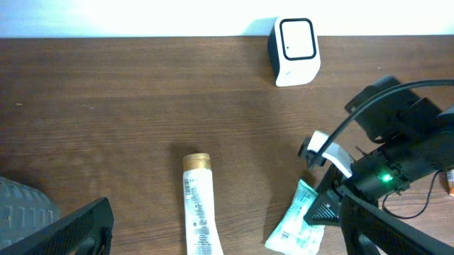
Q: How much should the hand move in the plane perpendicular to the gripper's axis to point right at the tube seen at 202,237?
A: I'd say 39 mm to the left and 231 mm down.
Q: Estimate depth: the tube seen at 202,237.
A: Around 348 mm.
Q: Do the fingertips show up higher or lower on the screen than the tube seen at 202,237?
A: The fingertips are higher in the frame.
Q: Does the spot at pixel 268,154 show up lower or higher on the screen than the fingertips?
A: The spot at pixel 268,154 is higher in the camera image.
